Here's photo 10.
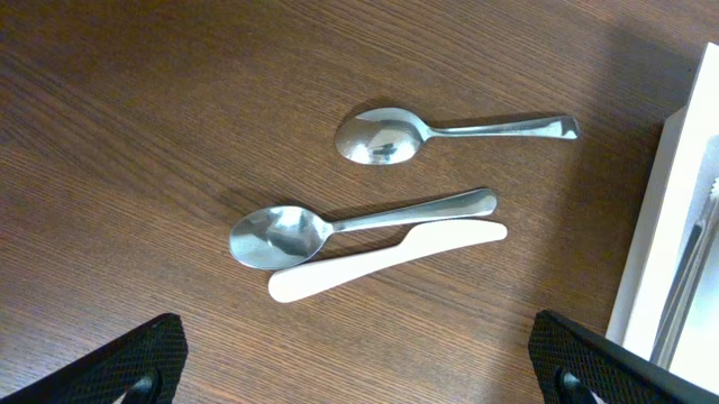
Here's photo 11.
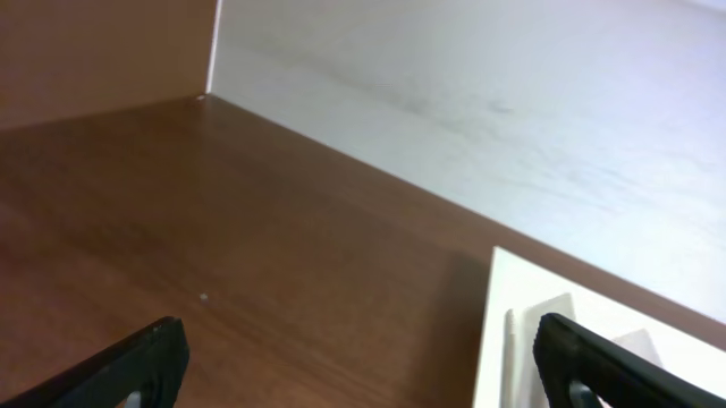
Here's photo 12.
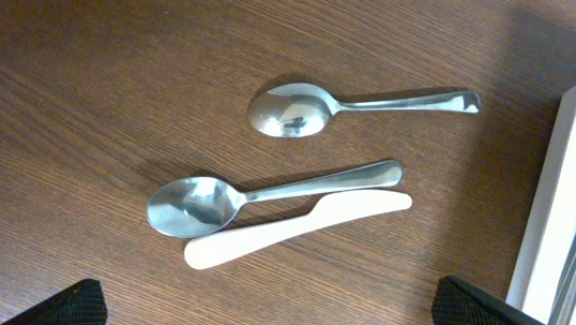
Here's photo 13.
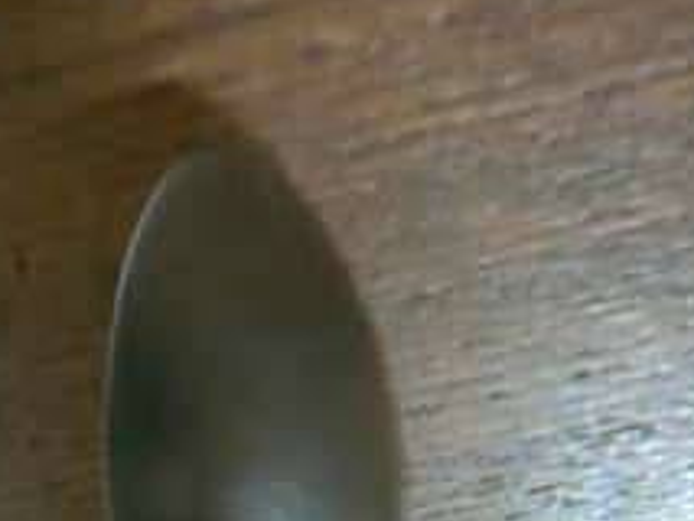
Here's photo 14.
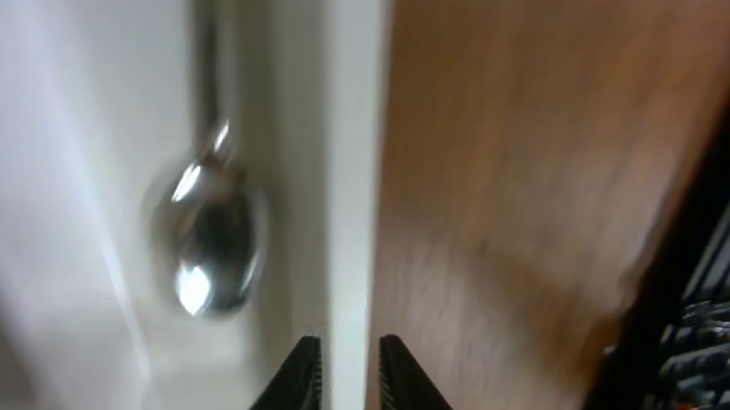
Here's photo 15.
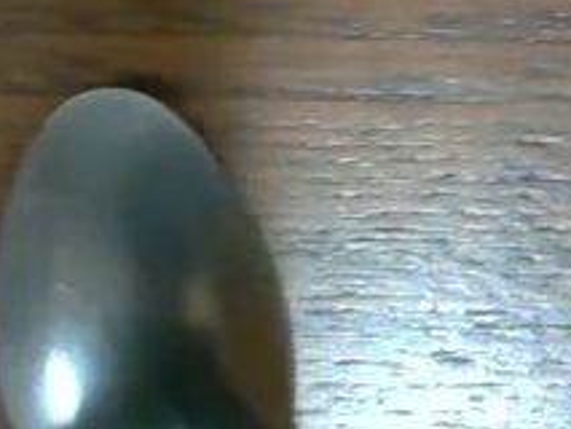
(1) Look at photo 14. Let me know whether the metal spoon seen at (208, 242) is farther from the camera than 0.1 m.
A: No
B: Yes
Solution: B
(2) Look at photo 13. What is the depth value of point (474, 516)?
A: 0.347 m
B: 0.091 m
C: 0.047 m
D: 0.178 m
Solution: B
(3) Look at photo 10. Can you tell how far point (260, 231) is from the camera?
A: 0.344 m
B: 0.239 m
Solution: B
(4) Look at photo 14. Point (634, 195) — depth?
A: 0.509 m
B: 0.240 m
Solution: B
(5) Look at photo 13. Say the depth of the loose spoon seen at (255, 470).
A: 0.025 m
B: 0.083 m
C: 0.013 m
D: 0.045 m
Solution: B
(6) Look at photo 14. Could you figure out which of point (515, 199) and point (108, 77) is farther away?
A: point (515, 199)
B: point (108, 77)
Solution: A
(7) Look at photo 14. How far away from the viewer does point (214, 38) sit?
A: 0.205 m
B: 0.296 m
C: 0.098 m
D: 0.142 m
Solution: D
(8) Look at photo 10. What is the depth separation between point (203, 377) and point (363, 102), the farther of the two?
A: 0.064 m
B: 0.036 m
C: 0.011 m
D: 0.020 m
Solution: B
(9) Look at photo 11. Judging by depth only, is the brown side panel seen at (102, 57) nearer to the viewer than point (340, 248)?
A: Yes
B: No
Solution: B
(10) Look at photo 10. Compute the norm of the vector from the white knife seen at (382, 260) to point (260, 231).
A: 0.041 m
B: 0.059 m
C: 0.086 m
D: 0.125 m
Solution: C
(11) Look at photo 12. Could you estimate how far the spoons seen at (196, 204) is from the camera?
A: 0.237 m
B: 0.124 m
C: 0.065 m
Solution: A
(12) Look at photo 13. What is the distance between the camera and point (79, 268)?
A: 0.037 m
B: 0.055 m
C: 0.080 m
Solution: C
